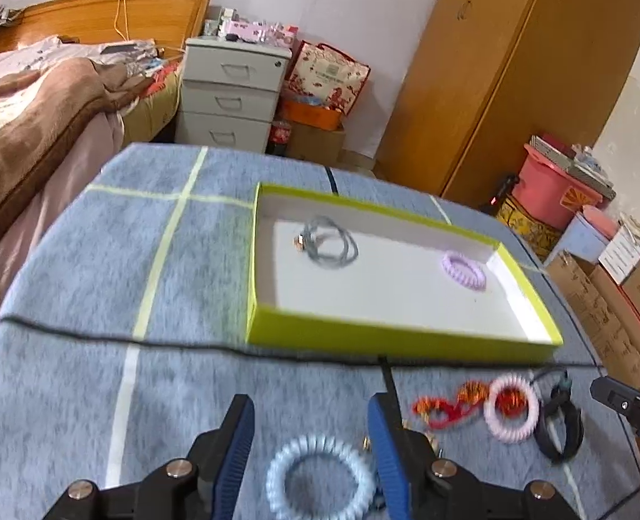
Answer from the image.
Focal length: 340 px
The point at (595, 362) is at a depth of 11.9in.
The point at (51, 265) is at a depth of 7.4in.
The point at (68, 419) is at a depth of 4.7in.
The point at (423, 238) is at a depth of 13.5in.
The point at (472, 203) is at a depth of 45.9in.
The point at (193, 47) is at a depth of 40.0in.
